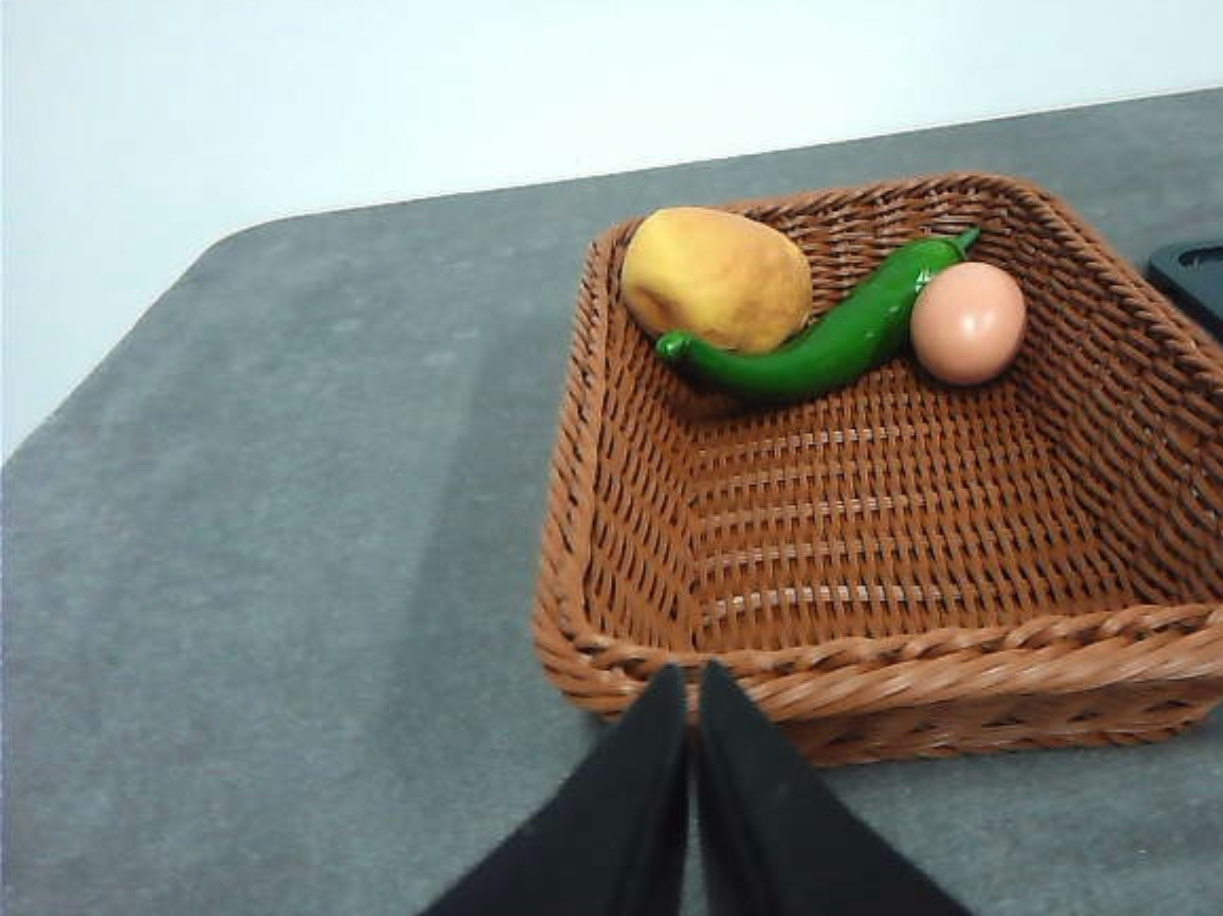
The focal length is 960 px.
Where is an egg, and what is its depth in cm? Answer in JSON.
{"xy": [968, 322], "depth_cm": 35.6}
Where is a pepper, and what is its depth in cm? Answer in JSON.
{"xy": [836, 337], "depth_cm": 37.7}
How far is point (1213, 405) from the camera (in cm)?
26.7
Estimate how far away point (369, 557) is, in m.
0.35
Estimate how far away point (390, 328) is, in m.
0.51
